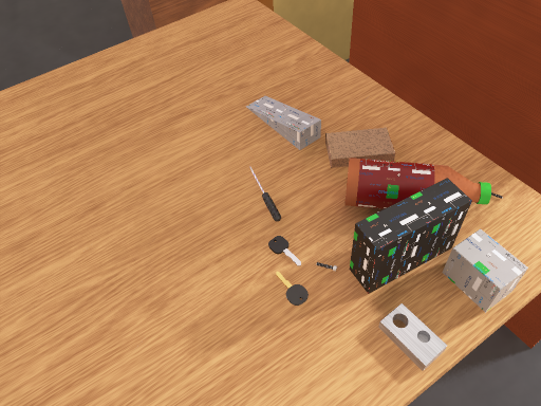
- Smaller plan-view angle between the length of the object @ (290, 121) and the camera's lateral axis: 52°
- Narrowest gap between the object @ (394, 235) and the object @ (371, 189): 0.6 cm
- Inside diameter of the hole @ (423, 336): 1.5 cm
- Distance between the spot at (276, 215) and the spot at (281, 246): 5.0 cm
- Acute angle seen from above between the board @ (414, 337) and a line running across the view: 52°
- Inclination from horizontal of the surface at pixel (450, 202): 0°
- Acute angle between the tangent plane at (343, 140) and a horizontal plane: 0°
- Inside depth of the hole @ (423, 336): 1.0 cm
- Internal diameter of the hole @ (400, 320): 1.8 cm
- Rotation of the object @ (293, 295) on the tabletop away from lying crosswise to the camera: 53°
